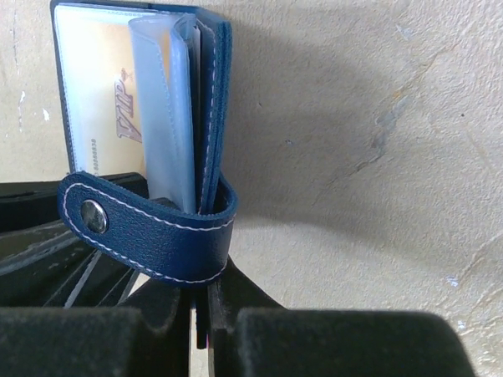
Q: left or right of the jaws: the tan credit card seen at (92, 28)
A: Left, no doubt.
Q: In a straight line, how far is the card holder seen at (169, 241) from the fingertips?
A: The fingertips are 6.4 cm from the card holder seen at (169, 241).
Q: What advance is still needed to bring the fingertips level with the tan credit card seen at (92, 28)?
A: That'd be 7.6 cm.
